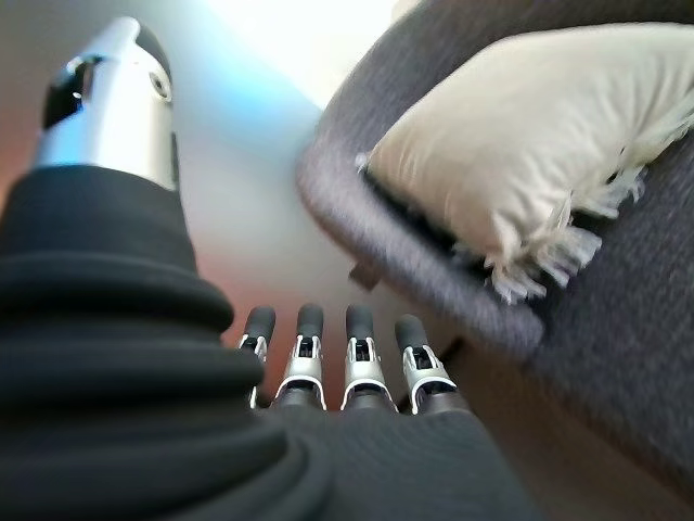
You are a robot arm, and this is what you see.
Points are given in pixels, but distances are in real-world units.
Euclidean distance the point at (415,86) to the point at (261,290):
647 millimeters.
the point at (605,439) distance to camera:
363 millimeters.
the cushion @ (542,130) distance from viewpoint:
435 millimeters.
